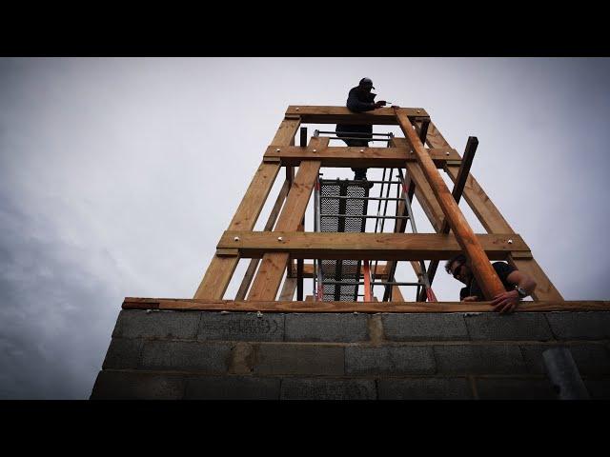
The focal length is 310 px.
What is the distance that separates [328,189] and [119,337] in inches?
160

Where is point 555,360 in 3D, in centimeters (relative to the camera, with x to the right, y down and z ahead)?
(107, 56, 134)

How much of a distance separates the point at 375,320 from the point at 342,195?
3.62 metres

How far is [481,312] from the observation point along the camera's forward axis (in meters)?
2.26

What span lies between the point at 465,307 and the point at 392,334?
1.98 ft

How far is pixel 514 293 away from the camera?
2.26 metres

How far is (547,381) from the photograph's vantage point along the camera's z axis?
199cm

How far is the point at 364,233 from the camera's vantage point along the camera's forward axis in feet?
10.9

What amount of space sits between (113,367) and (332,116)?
4.71m

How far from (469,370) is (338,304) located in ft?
3.05

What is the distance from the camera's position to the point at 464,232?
9.01 feet

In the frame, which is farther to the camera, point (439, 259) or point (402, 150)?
point (402, 150)

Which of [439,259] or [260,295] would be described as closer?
[260,295]

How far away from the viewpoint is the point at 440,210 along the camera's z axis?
3846 mm

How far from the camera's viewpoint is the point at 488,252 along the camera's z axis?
3205mm

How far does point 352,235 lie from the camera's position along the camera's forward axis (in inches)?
128

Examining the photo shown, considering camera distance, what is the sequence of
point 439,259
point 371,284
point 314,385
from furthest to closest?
point 371,284, point 439,259, point 314,385

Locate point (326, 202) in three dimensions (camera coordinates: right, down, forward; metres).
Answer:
(0.38, -0.47, 5.61)

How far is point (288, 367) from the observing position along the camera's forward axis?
203 cm

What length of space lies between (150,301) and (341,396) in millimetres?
1508

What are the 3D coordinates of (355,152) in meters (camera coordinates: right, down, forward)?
(0.73, -1.10, 4.57)

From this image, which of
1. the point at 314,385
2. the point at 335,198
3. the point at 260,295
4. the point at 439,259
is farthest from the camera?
the point at 335,198

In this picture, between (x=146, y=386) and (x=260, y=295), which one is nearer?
(x=146, y=386)
